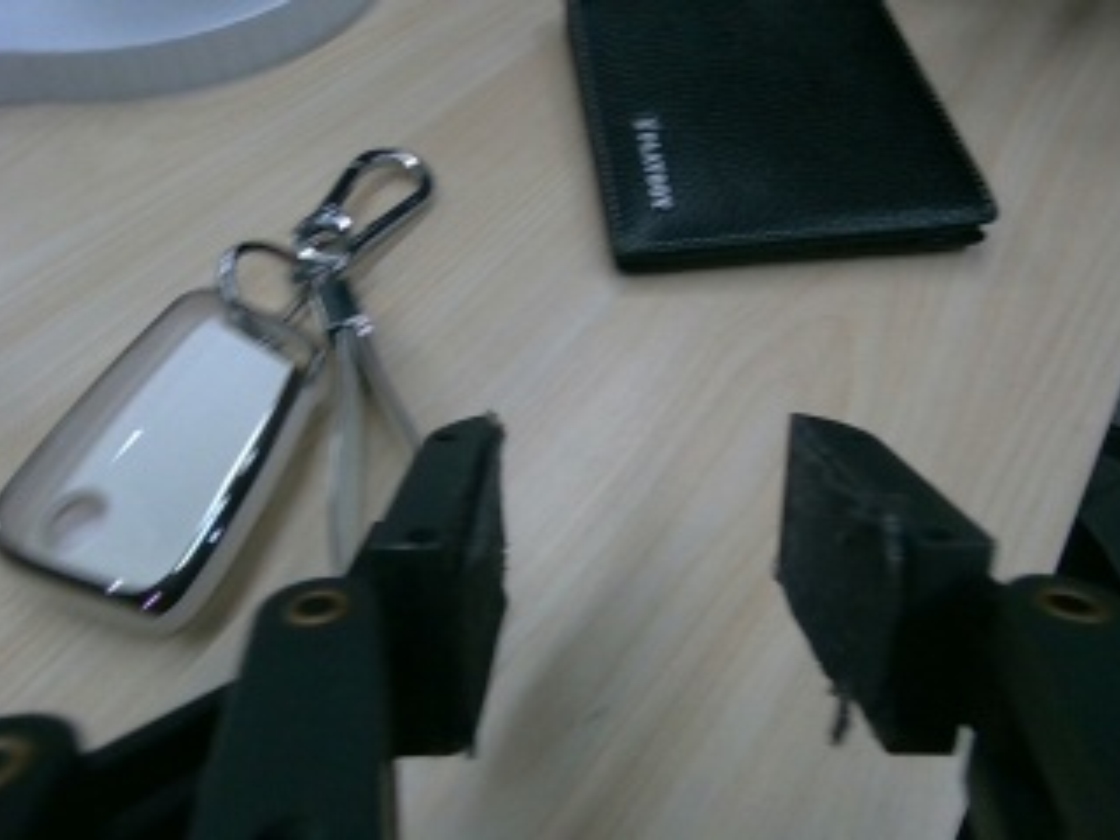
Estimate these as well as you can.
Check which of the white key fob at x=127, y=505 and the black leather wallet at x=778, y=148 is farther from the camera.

The black leather wallet

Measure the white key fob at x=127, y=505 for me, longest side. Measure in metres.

Roughly 0.063 metres

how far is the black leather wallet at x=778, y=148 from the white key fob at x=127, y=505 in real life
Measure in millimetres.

Roughly 170 millimetres

